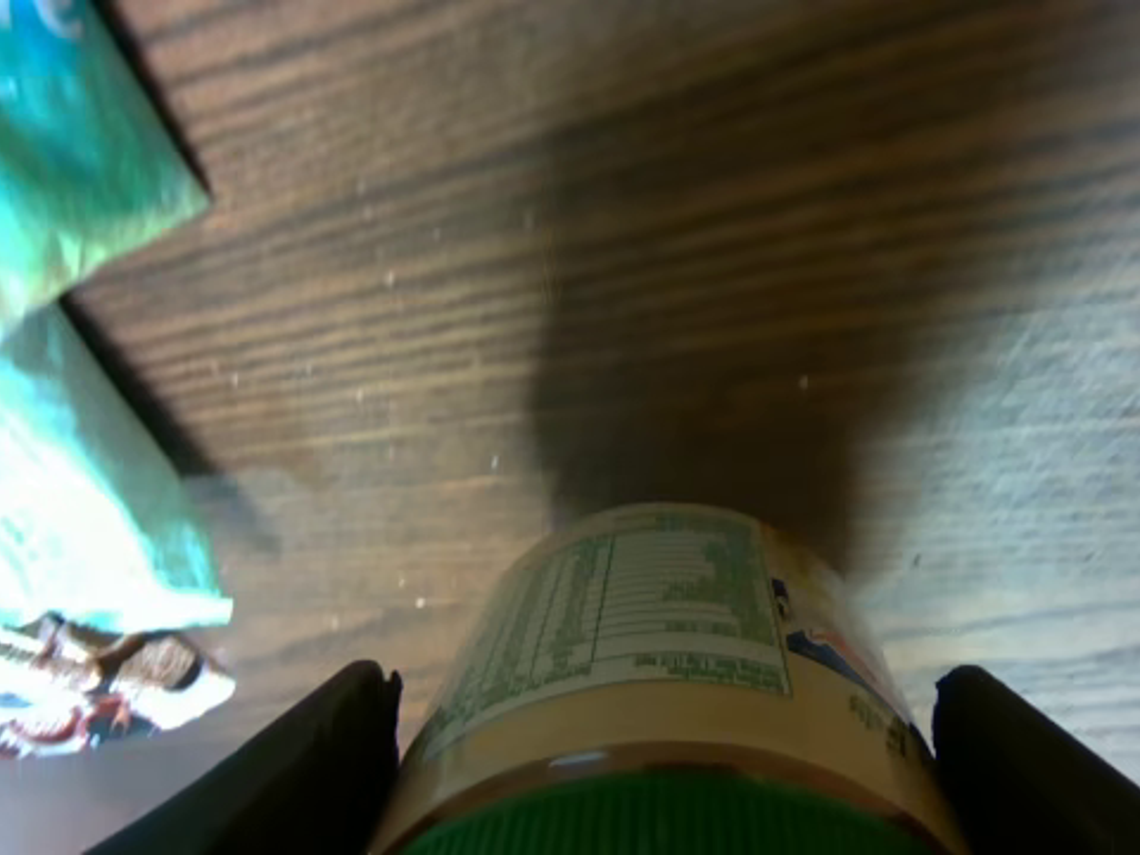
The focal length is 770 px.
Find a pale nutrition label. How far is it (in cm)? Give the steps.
Position in the image: (642, 604)
Opposite edges: (474, 644), (767, 593)
Apparent size = sqrt((767 - 474)^2 + (644 - 593)^2) = 297 px
Real size: about 3.5 cm
Distance from the camera = focal length * real size / apparent size = 770 * 3.5 / 297 = 9.1 cm
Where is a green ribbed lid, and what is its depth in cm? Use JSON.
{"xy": [632, 811], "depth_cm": 6.3}
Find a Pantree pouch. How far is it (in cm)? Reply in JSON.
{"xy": [62, 176], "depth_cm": 9.7}
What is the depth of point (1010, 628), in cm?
13.6
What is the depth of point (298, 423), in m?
0.148
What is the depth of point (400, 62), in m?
0.098
